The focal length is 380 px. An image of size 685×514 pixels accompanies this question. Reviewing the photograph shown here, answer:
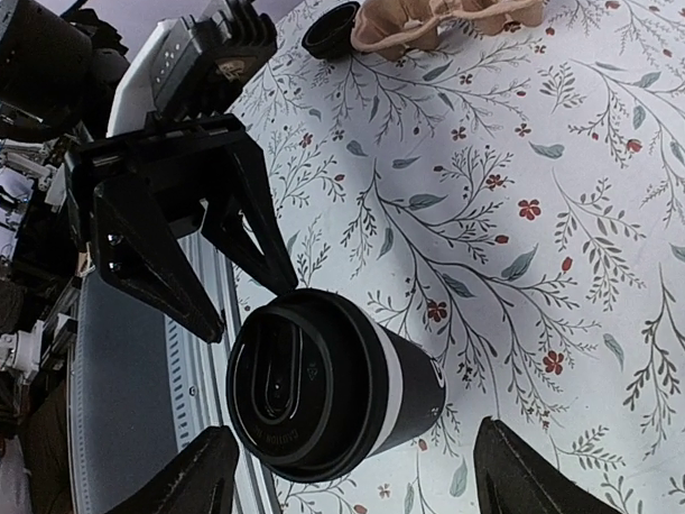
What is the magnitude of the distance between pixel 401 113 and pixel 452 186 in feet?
0.335

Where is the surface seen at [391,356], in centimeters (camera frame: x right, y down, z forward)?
(2.1, 4.2, 15.8)

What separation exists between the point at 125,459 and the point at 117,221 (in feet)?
1.517

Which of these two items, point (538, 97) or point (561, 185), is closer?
point (561, 185)

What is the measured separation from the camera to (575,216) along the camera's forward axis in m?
0.219

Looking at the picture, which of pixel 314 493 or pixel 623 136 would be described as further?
pixel 314 493

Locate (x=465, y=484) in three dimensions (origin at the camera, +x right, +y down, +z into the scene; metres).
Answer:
(0.077, 0.143, 0.203)

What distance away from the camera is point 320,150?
387 millimetres

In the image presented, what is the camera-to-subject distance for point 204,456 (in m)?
0.080

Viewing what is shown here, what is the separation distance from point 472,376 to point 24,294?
3.175 m

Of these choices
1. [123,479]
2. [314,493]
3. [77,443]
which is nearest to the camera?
[314,493]

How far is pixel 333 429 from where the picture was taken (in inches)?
5.36

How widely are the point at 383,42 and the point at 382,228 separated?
7.18 inches

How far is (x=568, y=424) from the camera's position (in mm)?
182

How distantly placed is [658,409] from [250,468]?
31.8 cm

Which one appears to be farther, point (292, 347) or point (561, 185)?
point (561, 185)

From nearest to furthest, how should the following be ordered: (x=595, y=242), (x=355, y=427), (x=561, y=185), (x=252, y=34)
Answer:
(x=252, y=34), (x=355, y=427), (x=595, y=242), (x=561, y=185)

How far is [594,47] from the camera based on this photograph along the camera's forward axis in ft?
0.788

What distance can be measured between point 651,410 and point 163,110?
0.941ft

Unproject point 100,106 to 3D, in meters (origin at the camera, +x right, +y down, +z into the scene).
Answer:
(-0.136, -0.084, 0.174)

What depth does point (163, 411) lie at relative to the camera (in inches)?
15.75

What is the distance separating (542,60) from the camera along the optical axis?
0.267m

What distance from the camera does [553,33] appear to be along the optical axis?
0.879 feet
